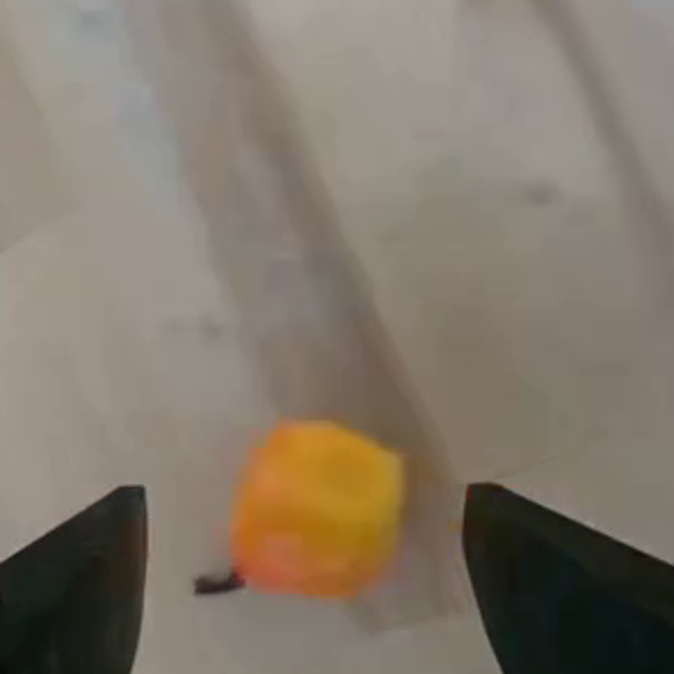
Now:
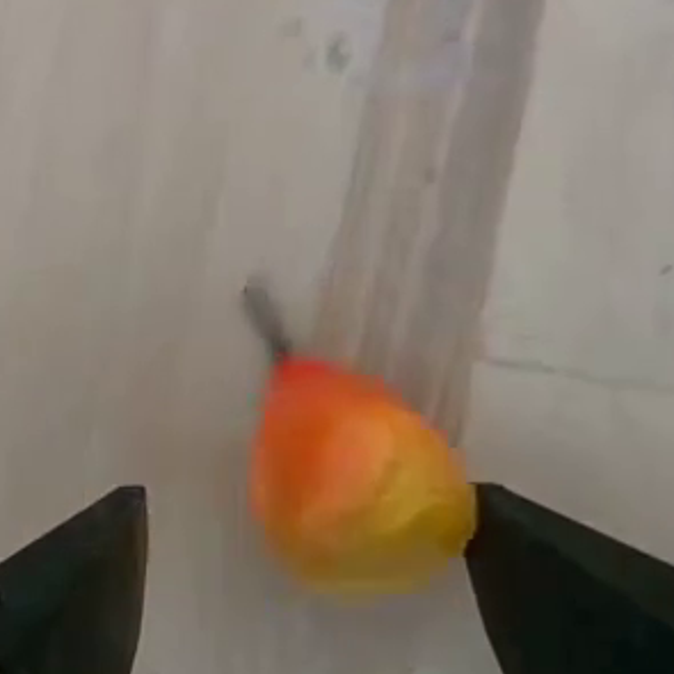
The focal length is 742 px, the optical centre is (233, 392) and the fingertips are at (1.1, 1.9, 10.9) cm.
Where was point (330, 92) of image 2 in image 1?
[225, 356]
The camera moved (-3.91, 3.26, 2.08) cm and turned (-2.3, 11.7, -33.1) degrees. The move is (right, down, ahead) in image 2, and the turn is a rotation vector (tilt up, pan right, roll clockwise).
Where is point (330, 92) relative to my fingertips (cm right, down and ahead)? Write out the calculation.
Match in image 1: (225, 356)
Lens distortion: small
Corrected for the turn = (225, 356) rotated by (2.3, -11.7, 33.1) degrees = (110, 285)
Parallax in x = 110 - 330 = -220 px
Pixels from centre = 110 - 233 = -123 px
Depth = (focal length · move right - pixels from centre · move ahead) / parallax = (742 · (-3.91) - (-123) · 2.08) / (-220) = (-2901.22 - (-255.84)) / (-220) = -2645.38 / (-220) = 12.0 cm
Right of the camera = (x - centre x) · depth / focal length = (330 - 233) · 12.0 / 742 = 1.6 cm
Down from the camera = (y - centre y) · depth / focal length = (92 - 392) · 12.0 / 742 = -4.9 cm
Offset = (right, down, depth) - fingertips = (1.6, -4.9, 12.0) - (1.1, 1.9, 10.9) = (0.5, -6.8, 1.1) cm
If I closed now, would that point be between the fingertips? no
